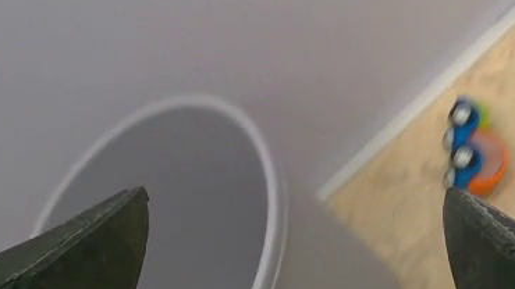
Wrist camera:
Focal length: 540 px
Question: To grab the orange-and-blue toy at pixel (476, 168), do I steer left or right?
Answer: Looks like right.

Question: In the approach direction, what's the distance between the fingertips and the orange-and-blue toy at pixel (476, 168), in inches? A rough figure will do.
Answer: It's 9 inches.

